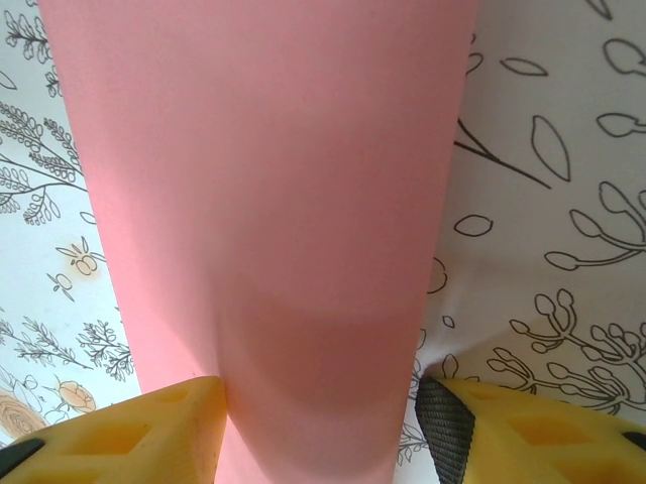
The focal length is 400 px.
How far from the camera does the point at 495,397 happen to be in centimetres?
7.5

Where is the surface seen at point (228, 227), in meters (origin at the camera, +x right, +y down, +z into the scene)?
(-0.018, -0.003, 0.072)

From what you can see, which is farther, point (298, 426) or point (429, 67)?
point (298, 426)

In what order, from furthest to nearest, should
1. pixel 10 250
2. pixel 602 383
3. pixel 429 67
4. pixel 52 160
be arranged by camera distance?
1. pixel 10 250
2. pixel 52 160
3. pixel 602 383
4. pixel 429 67

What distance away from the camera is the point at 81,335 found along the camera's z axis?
0.427ft

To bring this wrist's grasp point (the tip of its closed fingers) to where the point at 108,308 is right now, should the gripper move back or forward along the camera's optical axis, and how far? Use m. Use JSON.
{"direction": "forward", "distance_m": 0.025}

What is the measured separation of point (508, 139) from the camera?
63 millimetres

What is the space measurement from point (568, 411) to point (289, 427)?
0.06 m

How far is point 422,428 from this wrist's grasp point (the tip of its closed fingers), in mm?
25

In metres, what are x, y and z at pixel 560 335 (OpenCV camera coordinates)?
(0.044, 0.018, 0.074)

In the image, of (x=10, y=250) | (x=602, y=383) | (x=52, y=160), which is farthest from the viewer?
(x=10, y=250)

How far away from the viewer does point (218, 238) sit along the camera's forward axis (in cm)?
7.4

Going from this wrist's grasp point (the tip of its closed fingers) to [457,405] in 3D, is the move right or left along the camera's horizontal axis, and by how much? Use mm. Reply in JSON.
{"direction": "right", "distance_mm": 25}

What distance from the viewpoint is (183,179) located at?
0.07 meters

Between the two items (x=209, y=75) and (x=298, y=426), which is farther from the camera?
(x=298, y=426)

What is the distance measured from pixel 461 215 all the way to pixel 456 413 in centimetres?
4.0

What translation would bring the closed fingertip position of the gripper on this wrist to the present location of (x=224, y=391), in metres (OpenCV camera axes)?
(-0.026, 0.001, 0.003)

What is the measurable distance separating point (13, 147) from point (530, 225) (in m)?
0.12

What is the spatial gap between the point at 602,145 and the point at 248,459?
10.3 centimetres

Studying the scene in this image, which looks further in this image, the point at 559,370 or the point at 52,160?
the point at 52,160

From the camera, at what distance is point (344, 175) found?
5.9cm

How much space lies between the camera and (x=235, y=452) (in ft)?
0.34

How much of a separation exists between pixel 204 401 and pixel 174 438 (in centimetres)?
1.5

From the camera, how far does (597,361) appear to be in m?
0.07

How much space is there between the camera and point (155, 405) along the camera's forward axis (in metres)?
0.07

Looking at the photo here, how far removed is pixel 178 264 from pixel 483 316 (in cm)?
6.5

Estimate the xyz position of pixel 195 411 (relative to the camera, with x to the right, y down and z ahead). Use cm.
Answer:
(-2.5, 3.2, 7.4)
